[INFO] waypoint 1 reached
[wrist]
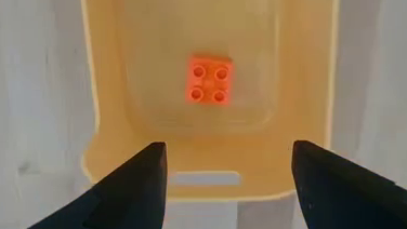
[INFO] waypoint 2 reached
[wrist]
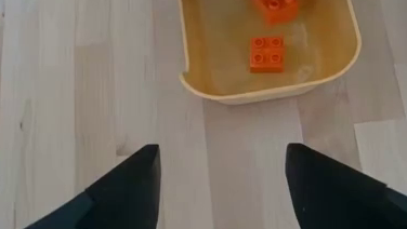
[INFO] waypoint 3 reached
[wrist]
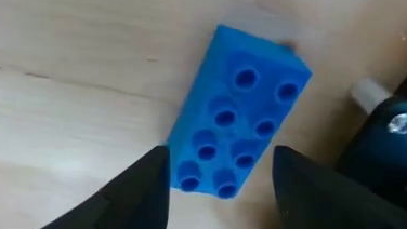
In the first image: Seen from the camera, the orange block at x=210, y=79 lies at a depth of 9.9 inches.
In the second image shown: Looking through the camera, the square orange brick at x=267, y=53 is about 13.5 inches away.
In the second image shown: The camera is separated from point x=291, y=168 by 4.2 inches.
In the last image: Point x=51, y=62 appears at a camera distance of 5.1 inches.
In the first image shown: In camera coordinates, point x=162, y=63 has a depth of 10.5 inches.
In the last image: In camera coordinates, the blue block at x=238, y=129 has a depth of 5.0 inches.
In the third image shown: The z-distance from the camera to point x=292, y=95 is 4.8 inches.
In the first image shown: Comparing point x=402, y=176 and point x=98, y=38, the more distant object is point x=402, y=176.
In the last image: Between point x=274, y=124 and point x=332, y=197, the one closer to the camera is point x=332, y=197.
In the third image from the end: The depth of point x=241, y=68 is 10.5 inches.
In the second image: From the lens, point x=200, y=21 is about 14.8 inches away.
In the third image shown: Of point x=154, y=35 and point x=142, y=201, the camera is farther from point x=154, y=35.
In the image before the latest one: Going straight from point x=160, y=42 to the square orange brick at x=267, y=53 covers 4.7 inches.
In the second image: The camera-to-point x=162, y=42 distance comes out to 15.2 inches.
